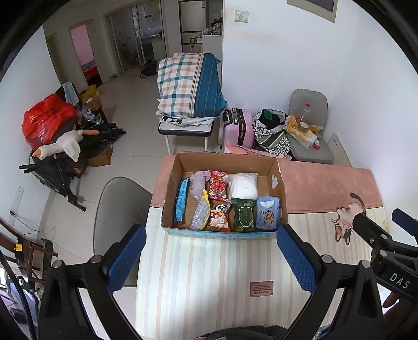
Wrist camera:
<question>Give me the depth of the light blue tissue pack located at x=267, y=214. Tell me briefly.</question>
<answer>Estimated at 18.0 in.</answer>
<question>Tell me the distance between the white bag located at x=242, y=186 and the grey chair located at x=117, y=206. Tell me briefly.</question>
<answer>Around 16.4 in, point to point.</answer>
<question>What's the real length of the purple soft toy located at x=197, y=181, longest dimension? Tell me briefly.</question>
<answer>Approximately 3.7 in.</answer>
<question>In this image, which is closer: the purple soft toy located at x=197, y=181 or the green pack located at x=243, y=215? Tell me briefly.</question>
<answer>I'd say the green pack.</answer>
